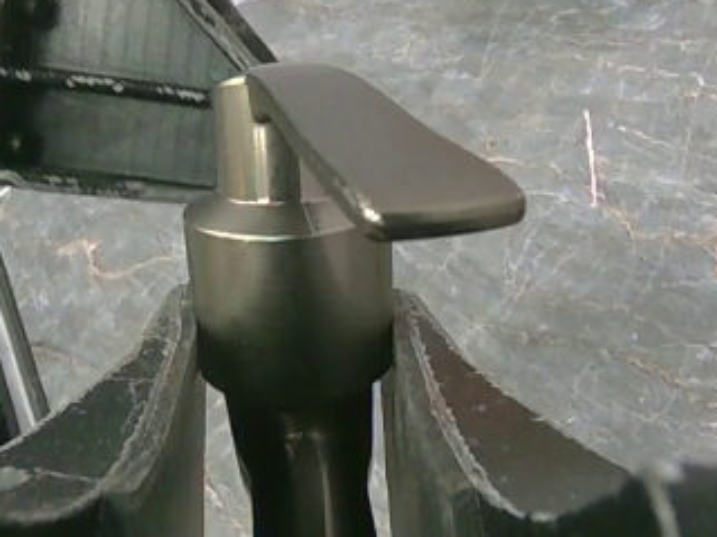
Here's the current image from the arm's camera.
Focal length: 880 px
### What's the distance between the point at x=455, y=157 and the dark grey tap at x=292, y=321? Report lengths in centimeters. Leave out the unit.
3.4

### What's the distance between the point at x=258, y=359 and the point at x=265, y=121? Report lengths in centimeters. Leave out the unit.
3.2

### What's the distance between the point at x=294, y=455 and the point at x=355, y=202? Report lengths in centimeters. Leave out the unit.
4.6

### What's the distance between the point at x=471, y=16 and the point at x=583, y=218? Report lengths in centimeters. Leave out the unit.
19.4

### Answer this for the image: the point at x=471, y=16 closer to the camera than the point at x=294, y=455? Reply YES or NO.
NO

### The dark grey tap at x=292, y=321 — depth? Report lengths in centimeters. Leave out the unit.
11.7

